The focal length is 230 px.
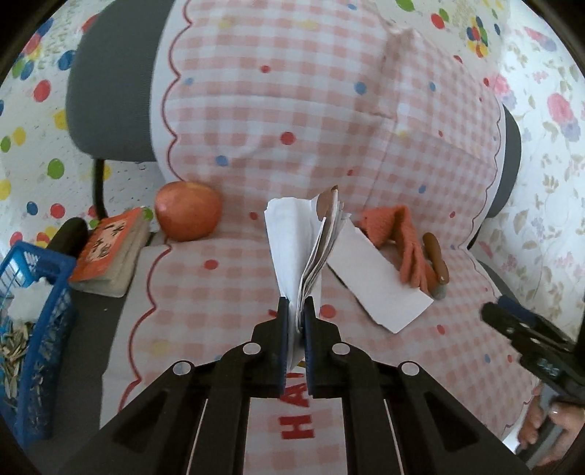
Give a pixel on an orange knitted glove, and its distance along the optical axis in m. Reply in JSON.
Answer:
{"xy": [402, 244], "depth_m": 0.274}

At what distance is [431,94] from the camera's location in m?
0.211

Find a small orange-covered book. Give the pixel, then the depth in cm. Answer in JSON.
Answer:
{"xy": [109, 249], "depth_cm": 16.8}

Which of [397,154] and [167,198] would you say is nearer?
[167,198]

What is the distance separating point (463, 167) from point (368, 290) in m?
0.280

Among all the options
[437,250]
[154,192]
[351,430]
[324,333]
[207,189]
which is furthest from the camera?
[154,192]

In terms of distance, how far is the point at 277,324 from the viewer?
0.087 metres

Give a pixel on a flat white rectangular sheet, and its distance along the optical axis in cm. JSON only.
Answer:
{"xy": [380, 281], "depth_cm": 23.2}

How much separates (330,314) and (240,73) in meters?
0.254

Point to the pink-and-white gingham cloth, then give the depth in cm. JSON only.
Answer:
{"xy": [227, 292], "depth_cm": 20.2}

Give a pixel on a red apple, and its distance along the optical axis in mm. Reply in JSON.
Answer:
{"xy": [188, 210], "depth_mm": 221}

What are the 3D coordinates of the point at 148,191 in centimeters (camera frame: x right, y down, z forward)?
(-26.9, -10.6, 34.4)

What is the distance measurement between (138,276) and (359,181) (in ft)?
0.944

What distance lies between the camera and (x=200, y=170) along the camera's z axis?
0.240m

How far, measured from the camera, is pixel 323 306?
0.665ft

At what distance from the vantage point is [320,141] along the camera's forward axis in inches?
8.78

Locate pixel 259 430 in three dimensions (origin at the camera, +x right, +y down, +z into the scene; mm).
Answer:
(-23, 124, 115)

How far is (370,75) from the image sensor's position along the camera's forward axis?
183mm

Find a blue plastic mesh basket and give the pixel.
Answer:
(48, 292)

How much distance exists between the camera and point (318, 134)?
21.8 centimetres

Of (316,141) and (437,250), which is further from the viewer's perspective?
(437,250)

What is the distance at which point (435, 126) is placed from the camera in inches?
9.29

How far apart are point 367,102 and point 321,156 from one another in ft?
0.283
